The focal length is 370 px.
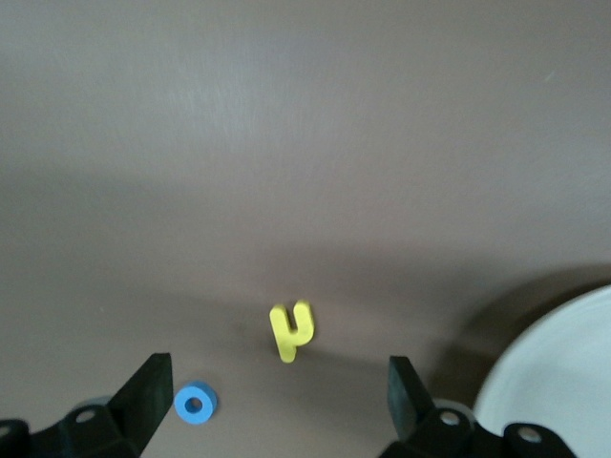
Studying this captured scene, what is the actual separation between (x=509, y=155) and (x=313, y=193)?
10.9 centimetres

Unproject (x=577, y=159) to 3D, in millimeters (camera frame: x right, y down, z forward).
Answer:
(145, -38, 197)

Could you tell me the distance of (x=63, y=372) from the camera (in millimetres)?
243

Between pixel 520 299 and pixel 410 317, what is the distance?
0.062 metres

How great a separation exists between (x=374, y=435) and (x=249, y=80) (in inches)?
8.87

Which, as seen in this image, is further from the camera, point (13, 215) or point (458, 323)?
point (13, 215)

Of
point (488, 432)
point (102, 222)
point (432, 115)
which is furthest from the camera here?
point (102, 222)

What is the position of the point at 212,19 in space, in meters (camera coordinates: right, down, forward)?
(-0.054, -0.120, 0.208)

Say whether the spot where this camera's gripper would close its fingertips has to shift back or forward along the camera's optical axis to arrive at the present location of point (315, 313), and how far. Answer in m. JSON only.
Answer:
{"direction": "forward", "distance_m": 0.058}

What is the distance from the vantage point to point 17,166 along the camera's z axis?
230 millimetres

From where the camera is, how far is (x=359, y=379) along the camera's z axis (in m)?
0.223

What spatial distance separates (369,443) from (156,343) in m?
0.148

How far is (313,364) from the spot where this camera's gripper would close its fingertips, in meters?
0.067

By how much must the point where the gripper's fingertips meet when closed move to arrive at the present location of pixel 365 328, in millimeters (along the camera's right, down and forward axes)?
(45, -1, 55)

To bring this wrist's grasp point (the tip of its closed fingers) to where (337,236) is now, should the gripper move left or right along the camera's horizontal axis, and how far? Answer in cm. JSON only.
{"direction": "right", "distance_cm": 2.8}

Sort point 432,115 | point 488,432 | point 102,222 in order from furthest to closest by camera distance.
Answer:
point 102,222
point 432,115
point 488,432

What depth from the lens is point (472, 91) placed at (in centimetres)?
19.9

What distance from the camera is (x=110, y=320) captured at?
235mm

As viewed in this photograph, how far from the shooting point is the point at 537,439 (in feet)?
0.306

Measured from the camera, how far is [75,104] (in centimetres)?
22.2

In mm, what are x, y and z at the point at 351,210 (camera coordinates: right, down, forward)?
(25, -12, 212)

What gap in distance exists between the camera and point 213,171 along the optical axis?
0.218 metres

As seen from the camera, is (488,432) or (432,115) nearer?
(488,432)

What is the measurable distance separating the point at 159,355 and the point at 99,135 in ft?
0.493

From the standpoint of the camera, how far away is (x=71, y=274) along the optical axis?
234mm
